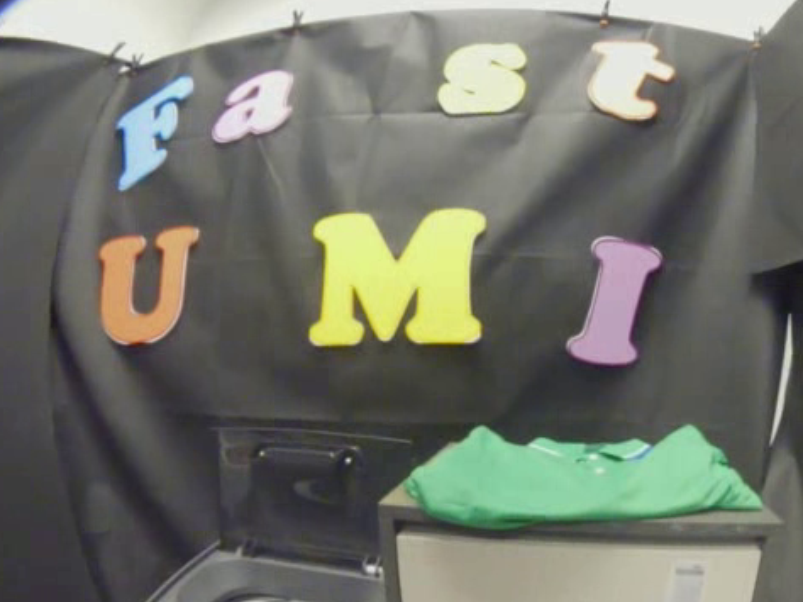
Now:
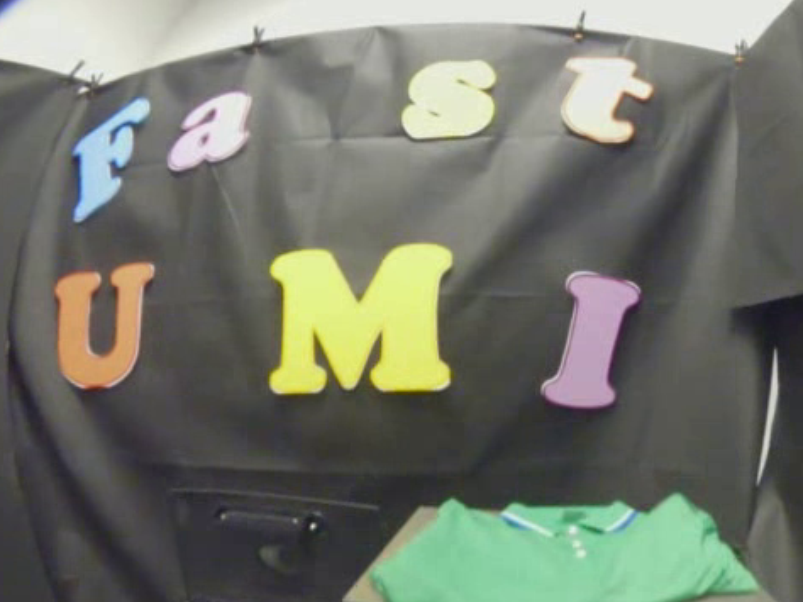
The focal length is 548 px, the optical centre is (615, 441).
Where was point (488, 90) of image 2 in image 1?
[519, 71]
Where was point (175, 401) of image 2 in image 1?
[216, 354]
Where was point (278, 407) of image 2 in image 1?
[316, 359]
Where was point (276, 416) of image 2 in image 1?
[314, 367]
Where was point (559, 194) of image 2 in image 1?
[586, 165]
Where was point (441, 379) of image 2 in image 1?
[472, 332]
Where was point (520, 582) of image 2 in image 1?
[543, 490]
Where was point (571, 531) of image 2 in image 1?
[592, 458]
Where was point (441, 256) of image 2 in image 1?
[474, 221]
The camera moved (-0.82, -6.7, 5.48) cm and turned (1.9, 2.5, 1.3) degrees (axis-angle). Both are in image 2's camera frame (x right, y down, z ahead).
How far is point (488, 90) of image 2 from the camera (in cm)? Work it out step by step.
Same point in image 1: (519, 71)
Lens distortion: too large to triangulate
Depth by eye ≈ 89.0 cm
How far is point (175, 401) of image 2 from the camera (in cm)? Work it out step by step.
Same point in image 1: (216, 354)
Lens distortion: too large to triangulate
Depth by eye ≈ 85.4 cm
